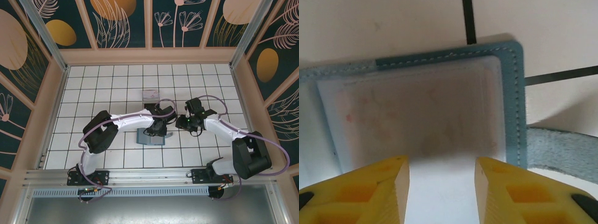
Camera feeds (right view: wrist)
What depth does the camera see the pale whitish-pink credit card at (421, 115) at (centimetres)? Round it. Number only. 10
